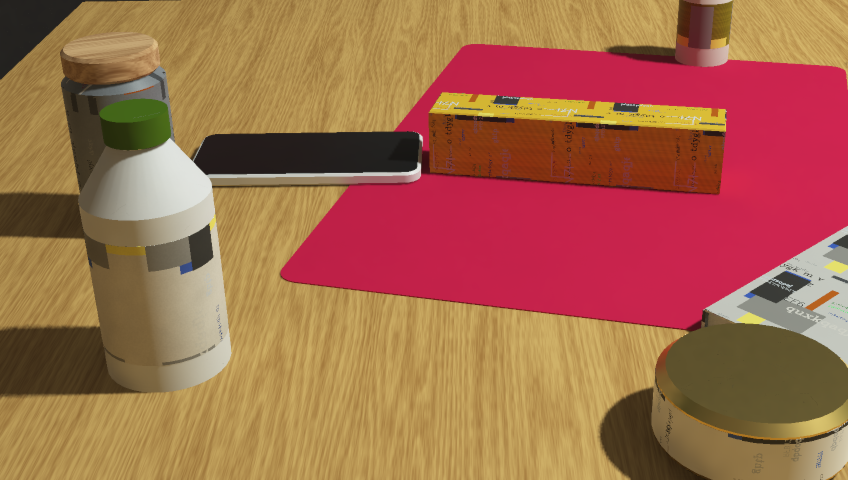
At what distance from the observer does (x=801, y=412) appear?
473 millimetres

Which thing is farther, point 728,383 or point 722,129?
point 722,129

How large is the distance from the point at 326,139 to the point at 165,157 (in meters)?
0.293

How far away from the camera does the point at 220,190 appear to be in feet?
2.506

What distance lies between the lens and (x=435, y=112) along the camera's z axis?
2.485 feet

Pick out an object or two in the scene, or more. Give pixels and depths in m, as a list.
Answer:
- phone (311, 158): 0.784 m
- bottle (153, 255): 0.526 m

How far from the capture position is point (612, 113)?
0.747 meters

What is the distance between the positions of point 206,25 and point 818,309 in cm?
68.7

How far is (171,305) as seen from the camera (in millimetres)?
540

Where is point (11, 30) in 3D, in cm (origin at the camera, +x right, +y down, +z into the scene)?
(-135.7, -68.9, 387.1)

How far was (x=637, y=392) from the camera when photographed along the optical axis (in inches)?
21.62

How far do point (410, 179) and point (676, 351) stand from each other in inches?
11.33

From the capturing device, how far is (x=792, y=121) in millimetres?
843

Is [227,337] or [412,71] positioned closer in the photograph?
[227,337]

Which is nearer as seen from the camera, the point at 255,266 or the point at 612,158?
the point at 255,266

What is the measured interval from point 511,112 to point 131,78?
0.238m

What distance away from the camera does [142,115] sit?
20.48 inches

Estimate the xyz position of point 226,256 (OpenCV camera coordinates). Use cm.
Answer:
(-11.4, 1.0, 68.1)
